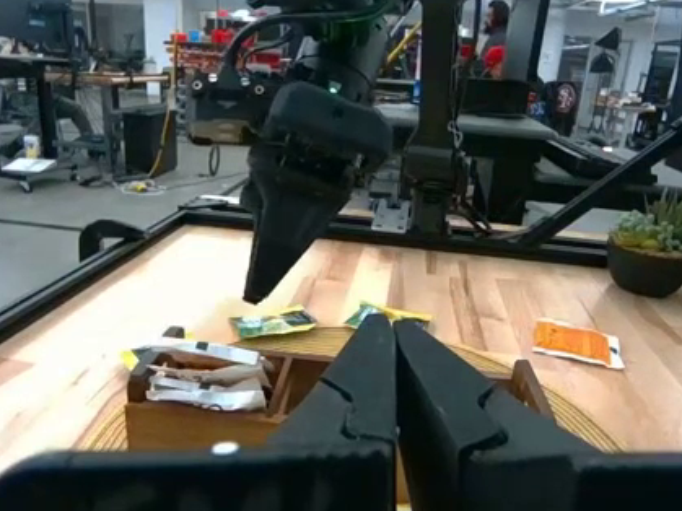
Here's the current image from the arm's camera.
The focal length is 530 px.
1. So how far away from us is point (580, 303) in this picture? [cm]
around 66.3 cm
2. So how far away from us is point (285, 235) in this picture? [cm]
around 30.4 cm
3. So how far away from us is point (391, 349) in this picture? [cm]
around 8.8 cm
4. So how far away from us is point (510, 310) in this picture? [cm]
around 63.5 cm
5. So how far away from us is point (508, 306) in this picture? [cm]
around 64.0 cm
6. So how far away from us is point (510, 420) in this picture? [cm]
around 6.5 cm
